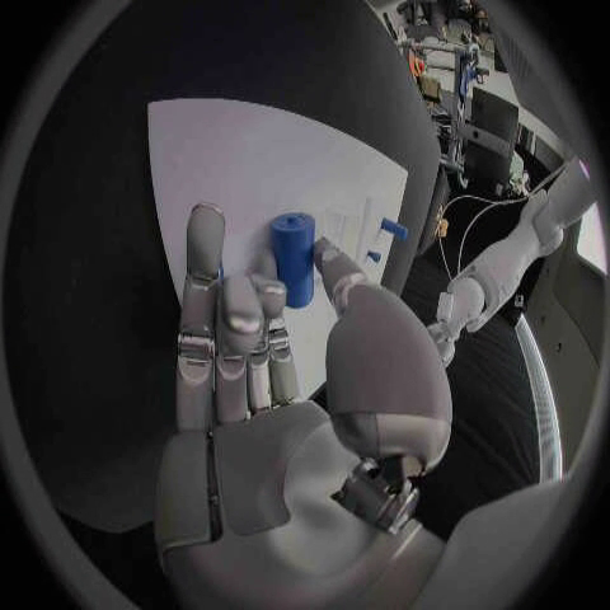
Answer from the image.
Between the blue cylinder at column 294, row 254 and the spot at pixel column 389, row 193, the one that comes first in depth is the blue cylinder at column 294, row 254.
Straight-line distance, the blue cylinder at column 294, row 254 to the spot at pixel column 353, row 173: 112 mm.
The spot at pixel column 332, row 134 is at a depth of 122 mm.
